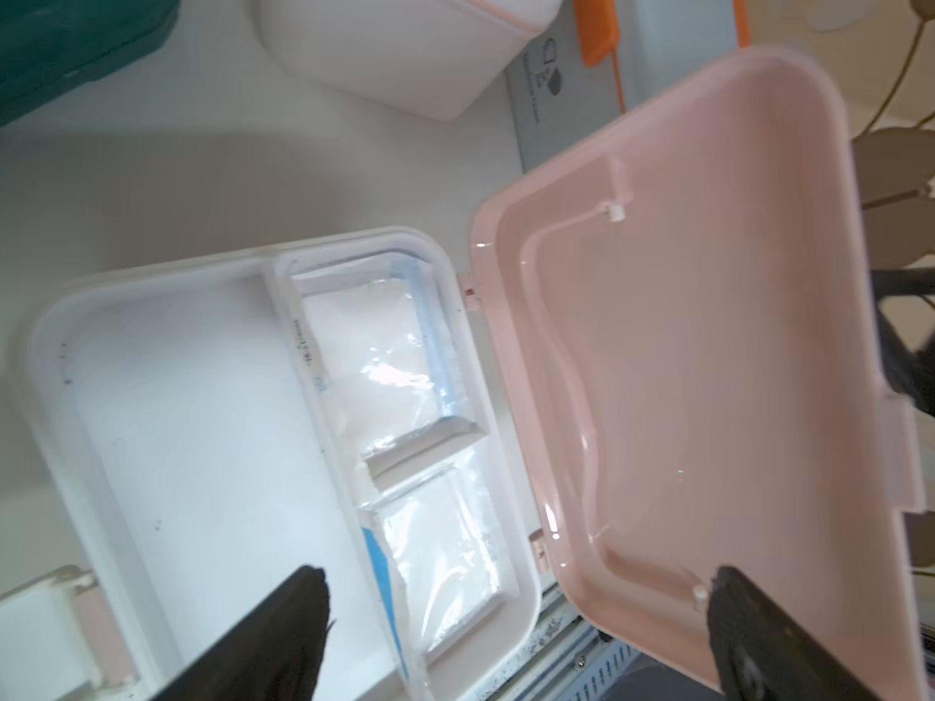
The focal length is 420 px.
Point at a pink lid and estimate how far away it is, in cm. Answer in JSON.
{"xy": [669, 262], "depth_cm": 16.0}
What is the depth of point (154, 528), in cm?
16.0
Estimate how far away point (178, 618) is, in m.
0.164
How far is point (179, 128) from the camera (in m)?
0.253
